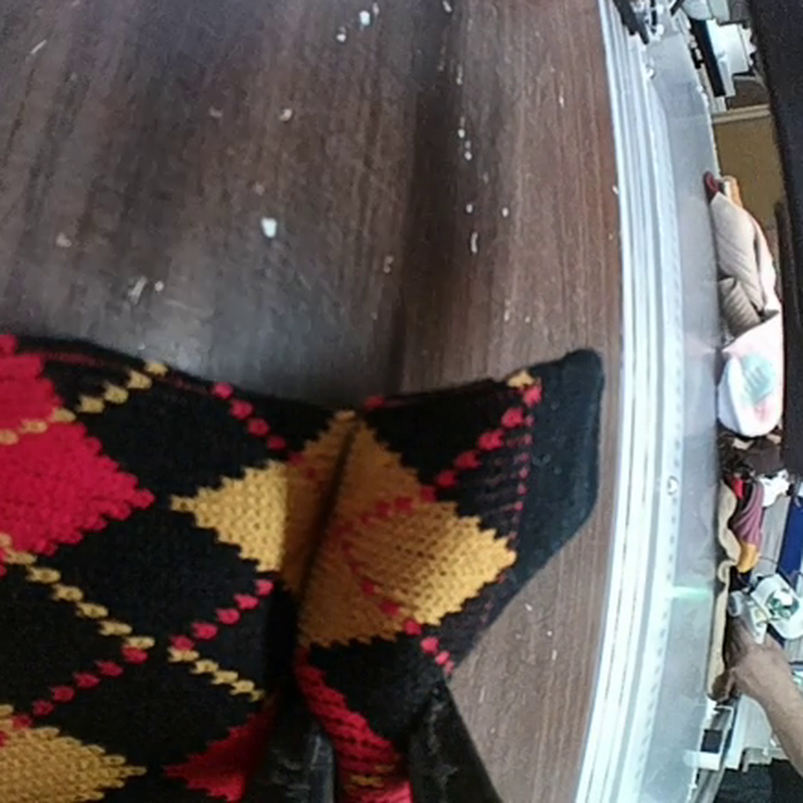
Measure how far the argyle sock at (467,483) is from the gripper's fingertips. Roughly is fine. approx 5 cm
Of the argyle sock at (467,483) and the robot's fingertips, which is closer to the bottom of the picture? the robot's fingertips
